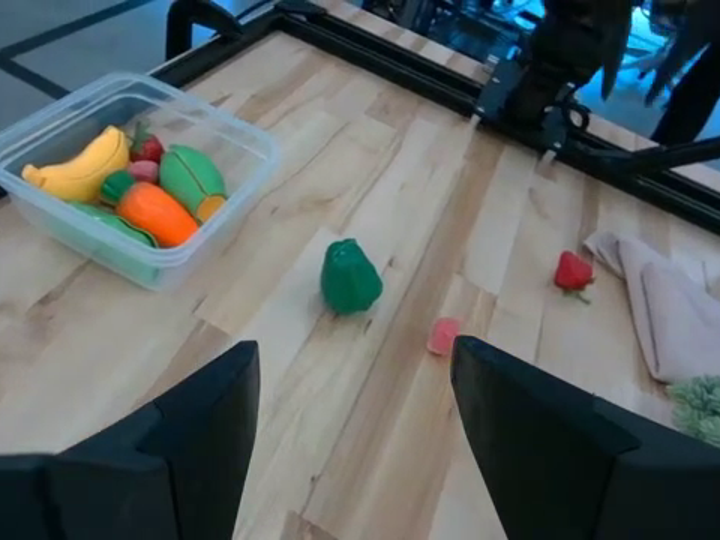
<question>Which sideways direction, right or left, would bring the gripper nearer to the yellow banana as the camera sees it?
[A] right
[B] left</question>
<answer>[B] left</answer>
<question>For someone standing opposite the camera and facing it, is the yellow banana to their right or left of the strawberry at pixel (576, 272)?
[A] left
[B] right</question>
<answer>[B] right</answer>
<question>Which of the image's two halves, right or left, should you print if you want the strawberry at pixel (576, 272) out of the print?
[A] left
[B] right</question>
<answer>[A] left</answer>
